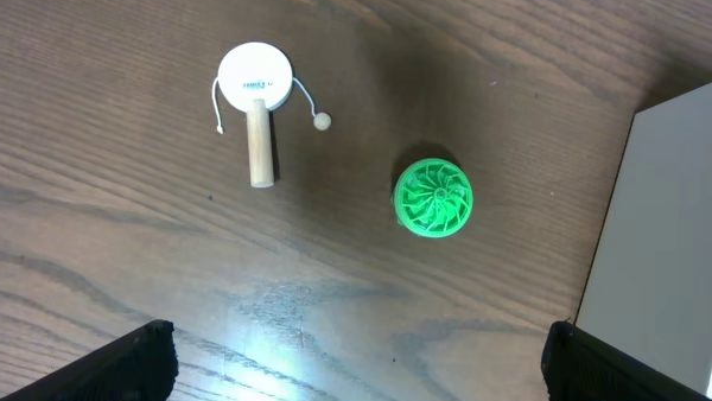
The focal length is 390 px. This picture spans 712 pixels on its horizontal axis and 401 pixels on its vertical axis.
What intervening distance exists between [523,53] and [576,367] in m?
0.268

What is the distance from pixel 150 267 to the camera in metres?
0.255

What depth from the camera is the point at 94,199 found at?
257 mm

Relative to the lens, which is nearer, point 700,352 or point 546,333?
point 700,352

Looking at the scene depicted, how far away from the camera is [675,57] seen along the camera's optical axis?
30.2 centimetres

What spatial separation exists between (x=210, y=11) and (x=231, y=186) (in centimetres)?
12.9

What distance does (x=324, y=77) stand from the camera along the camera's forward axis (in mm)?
278

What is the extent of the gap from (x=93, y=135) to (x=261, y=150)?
0.389ft

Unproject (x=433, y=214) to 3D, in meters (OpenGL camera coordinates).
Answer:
(0.049, -0.009, -0.246)

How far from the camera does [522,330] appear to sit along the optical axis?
27.0 centimetres

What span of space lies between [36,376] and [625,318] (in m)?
0.364

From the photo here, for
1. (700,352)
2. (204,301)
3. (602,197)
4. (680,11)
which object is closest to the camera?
(700,352)

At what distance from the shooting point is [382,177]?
10.77 inches

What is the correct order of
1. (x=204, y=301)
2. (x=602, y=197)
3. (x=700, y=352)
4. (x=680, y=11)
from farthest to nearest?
(x=680, y=11)
(x=602, y=197)
(x=204, y=301)
(x=700, y=352)

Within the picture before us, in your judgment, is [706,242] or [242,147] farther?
[242,147]

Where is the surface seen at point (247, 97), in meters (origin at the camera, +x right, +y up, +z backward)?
(-0.074, 0.069, -0.262)

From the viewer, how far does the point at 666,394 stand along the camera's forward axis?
6.1cm

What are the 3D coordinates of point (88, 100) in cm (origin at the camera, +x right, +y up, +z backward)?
(-18.5, 6.9, -26.3)

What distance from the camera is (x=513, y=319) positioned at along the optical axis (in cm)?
27.0

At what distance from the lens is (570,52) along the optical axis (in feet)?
0.969

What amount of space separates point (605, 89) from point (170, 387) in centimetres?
33.7

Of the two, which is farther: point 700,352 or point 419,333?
point 419,333

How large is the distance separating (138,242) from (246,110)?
114 mm
